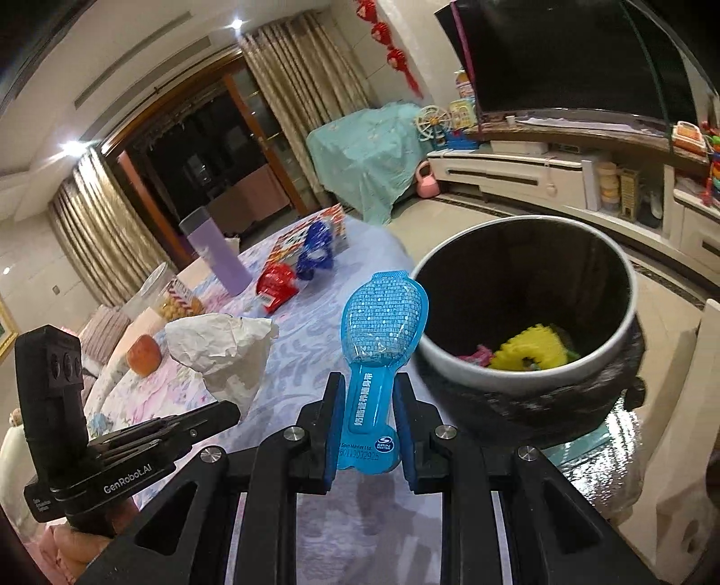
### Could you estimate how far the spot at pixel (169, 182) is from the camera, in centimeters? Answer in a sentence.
The spot at pixel (169, 182) lies at roughly 259.1 cm from the camera.

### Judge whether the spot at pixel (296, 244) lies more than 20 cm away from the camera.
yes

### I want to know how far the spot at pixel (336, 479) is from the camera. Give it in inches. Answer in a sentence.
The range from the camera to the spot at pixel (336, 479) is 6.4 in.

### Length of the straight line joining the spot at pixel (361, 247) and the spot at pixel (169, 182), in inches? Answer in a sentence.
As the crow flies, the spot at pixel (361, 247) to the spot at pixel (169, 182) is 143.4 in.

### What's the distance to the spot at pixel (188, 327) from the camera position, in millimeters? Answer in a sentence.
Seen from the camera, the spot at pixel (188, 327) lies at a depth of 148 mm.

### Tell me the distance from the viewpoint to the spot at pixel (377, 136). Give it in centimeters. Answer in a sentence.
The spot at pixel (377, 136) is at a depth of 169.5 cm.

